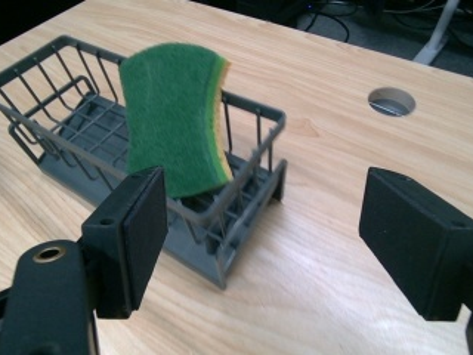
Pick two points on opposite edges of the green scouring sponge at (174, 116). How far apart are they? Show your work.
Actual size ≈ 10.0 cm
Edges: (173, 43), (177, 197)
Size in pixels = √((177 - 173)² + (197 - 43)²) = 154 px
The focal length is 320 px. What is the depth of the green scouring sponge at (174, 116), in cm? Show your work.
Distance = focal length · actual size / size in pixels = 320 · 10.0 / 154 = 20.8 cm
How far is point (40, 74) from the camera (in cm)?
43.9
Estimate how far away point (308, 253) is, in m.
0.255
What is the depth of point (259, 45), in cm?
44.4
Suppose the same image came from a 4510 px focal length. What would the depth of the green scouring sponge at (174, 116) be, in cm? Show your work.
Distance = focal length · actual size / size in pixels = 4510 · 10.0 / 154 = 292.9 cm
